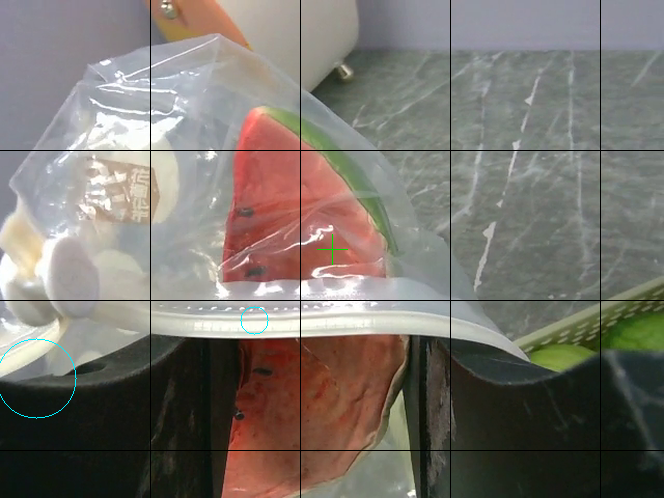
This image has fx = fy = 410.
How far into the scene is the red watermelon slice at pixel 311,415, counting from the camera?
around 5.2 inches

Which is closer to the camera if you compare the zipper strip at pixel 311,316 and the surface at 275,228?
the zipper strip at pixel 311,316

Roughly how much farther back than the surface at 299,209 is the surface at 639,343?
around 5.9 inches

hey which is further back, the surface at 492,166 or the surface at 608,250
the surface at 492,166

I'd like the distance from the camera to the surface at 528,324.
around 15.0 inches

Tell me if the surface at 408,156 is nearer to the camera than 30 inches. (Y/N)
Y

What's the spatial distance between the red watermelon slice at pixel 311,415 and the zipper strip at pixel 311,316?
around 1.7 inches

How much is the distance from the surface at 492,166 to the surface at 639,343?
around 10.0 inches

